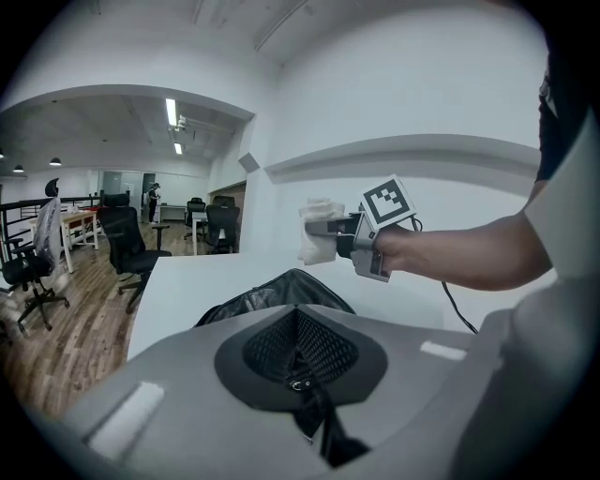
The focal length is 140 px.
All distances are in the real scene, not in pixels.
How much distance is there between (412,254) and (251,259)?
0.737 meters

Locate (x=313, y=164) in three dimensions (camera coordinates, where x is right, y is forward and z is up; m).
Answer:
(0.153, 1.126, 0.618)

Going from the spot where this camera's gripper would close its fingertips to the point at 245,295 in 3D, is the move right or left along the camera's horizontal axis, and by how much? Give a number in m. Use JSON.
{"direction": "left", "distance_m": 0.132}

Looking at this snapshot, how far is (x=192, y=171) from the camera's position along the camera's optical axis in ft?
14.833

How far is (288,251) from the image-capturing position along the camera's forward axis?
1.050m

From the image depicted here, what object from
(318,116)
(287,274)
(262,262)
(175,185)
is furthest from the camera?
(175,185)

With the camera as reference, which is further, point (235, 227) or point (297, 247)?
point (235, 227)

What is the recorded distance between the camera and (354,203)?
2.837 feet

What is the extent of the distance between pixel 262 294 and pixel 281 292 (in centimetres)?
5.1

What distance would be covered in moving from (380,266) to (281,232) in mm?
1283

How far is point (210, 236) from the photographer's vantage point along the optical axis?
2035 mm

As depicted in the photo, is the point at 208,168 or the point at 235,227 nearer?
the point at 235,227

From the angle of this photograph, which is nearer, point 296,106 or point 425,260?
point 425,260

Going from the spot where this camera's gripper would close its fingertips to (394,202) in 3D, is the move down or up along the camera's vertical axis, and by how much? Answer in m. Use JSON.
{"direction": "up", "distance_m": 0.102}

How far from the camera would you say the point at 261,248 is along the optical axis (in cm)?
163.4

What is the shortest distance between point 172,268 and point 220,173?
3941mm

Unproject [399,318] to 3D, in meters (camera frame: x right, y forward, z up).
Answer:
(0.370, 0.396, -0.289)

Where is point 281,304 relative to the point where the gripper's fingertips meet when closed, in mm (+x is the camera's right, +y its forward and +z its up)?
(-38, 182, -94)

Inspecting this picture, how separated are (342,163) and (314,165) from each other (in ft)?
0.908

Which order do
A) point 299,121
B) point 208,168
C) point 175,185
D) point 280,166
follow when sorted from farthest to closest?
1. point 208,168
2. point 175,185
3. point 280,166
4. point 299,121

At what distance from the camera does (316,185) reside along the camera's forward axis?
3.636ft

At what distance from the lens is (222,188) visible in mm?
3261

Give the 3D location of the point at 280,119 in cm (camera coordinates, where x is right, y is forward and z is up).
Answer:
(-15.7, 124.6, 124.6)

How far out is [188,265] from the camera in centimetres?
54.3

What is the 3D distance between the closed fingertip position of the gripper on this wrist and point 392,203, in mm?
173

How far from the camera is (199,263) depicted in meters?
0.586

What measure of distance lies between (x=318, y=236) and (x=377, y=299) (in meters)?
0.459
